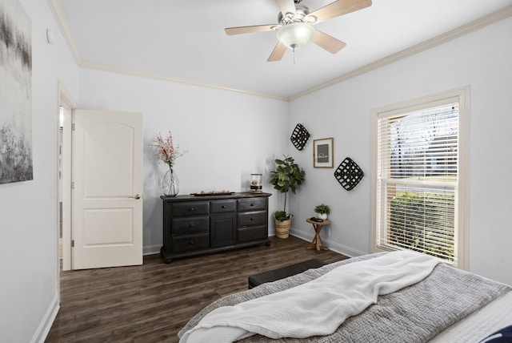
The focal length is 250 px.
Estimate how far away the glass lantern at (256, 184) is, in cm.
444.5
